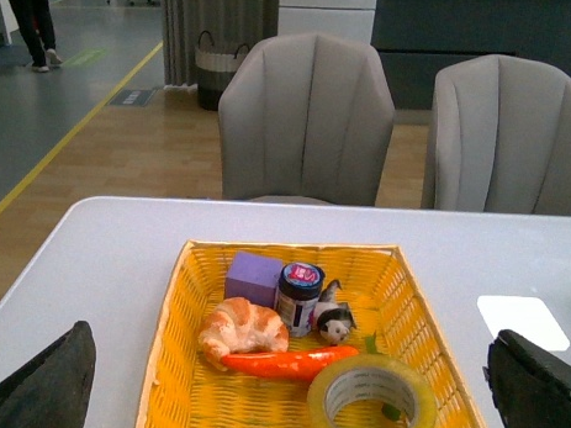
Camera-to-spot at [349, 354] range?
[A] 0.497m
[B] 0.705m
[C] 0.998m
[D] 1.414m

[A] 0.497m

What's the depth to the spot at [159, 275]?
[A] 0.674m
[B] 1.201m

[A] 0.674m

The spot at [317, 278] and the spot at [485, 165]: which of them is farther from the lens?
[A] the spot at [485, 165]
[B] the spot at [317, 278]

[A] the spot at [485, 165]

Looking at this photo, is the spot at [260, 107] or the spot at [247, 239] farther from where the picture was taken?
[A] the spot at [247, 239]
[B] the spot at [260, 107]

[B] the spot at [260, 107]

What's the distance from my viewpoint to the spot at [374, 69]?
[A] 0.586m
[B] 1.098m

[B] 1.098m

